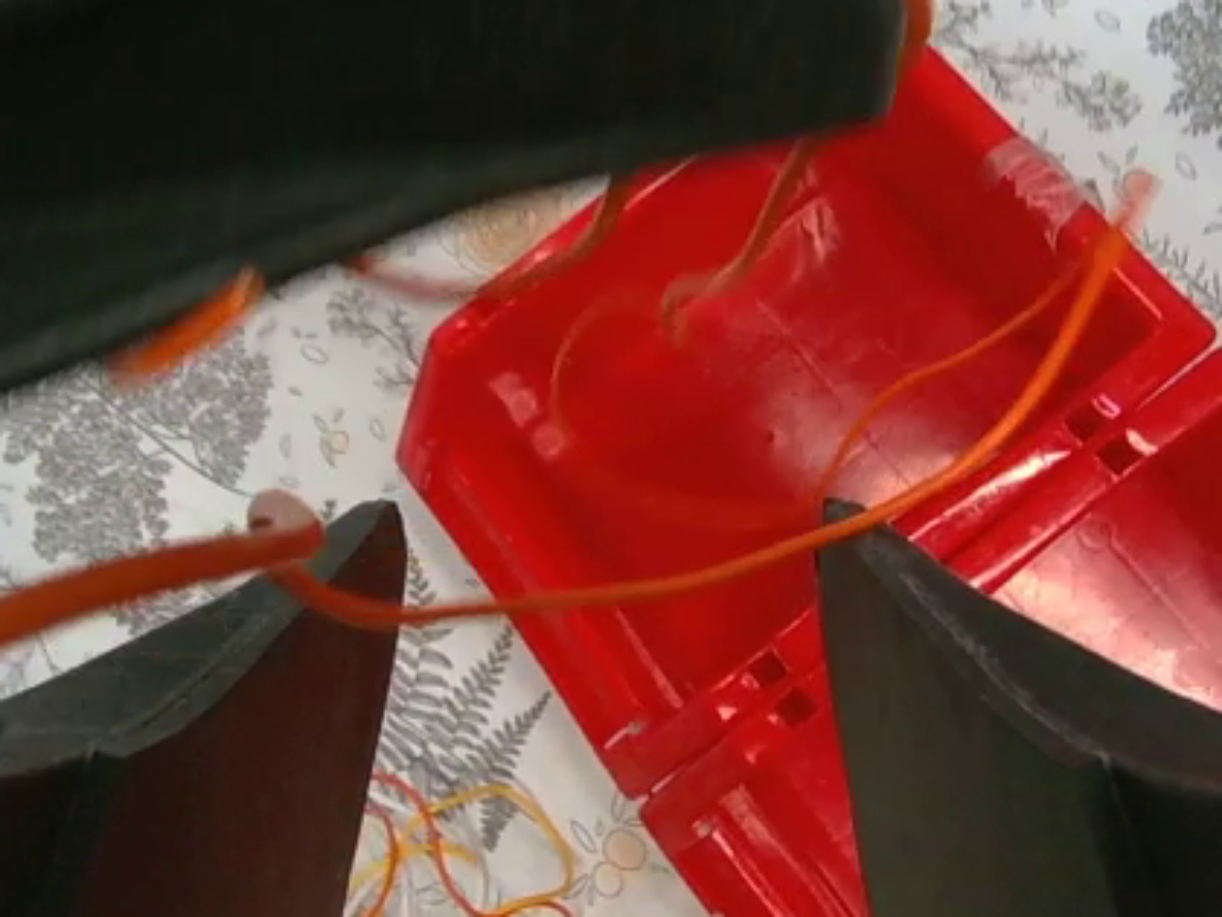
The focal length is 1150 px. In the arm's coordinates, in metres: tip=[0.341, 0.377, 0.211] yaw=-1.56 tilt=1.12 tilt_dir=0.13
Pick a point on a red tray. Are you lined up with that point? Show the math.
Red tray: at (929, 225)
Where the gripper would land, going straight down: (780, 602)
Gap right in the image ≈ 0.047 m
Gap up in the image ≈ 0.103 m
Image right, in the arm's axes = (cos(yaw), sin(yaw)) = (cos(-1.56), sin(-1.56)) = (0.011, -1.000)
Image up, in the arm's axes = (-sin(yaw), cos(yaw)) = (1.000, 0.011)
Move = gap right * image right + gap up * image up = 0.047 * (0.011, -1.000) + 0.103 * (1.000, 0.011) = (0.104, -0.046) m
New position = tip + move = (0.341, 0.377) + (0.104, -0.046) = (0.445, 0.331) m
Length of the move = sqrt(0.104^2 + (-0.046)^2) = 0.114 m
Lined up (within 0.02 m)? 0.114 >= 0.02, so no
